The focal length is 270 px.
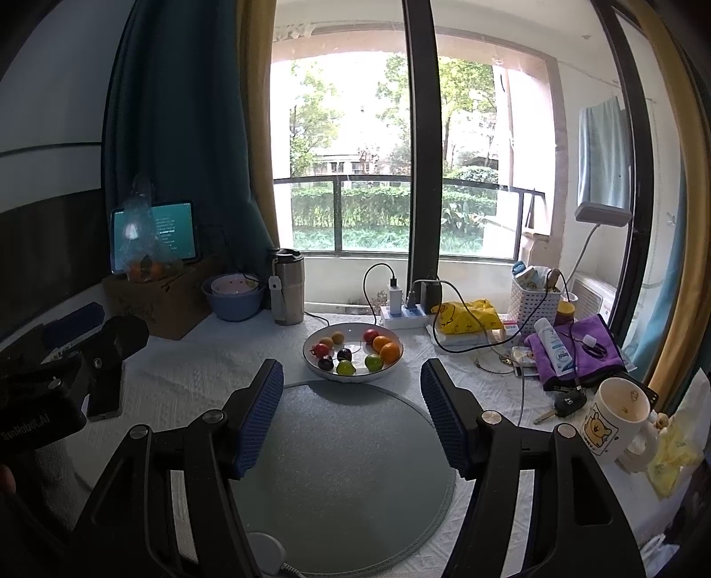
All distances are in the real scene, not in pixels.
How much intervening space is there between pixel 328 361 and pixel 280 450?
0.588 feet

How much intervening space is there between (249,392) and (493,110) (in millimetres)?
2483

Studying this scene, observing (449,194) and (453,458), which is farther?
(449,194)

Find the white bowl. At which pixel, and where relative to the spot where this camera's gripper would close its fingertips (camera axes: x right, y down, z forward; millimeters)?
(358,360), offset (11, 87, 347)

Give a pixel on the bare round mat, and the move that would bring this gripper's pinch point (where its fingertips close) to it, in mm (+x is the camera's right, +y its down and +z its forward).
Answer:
(346, 480), offset (-7, 176, 123)

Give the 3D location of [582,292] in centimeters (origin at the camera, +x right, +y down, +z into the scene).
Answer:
(181.6, 1.7, 158.9)

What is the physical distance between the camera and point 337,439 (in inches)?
12.31

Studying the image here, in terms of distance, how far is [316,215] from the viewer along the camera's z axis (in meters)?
2.087

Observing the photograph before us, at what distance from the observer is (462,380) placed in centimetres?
41.2

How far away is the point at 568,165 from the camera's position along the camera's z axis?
1494 mm

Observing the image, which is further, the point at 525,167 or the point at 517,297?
the point at 525,167

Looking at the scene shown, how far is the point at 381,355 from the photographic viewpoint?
1.500 feet

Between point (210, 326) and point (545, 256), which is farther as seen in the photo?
point (545, 256)

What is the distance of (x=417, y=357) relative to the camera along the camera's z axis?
0.487 meters

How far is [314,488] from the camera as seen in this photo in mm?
241

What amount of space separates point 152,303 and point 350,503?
53.8cm

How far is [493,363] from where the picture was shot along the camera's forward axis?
44.1 cm

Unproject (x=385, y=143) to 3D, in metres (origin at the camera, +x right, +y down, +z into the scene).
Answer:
(0.221, -0.977, 1.628)

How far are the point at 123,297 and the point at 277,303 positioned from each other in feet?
1.300
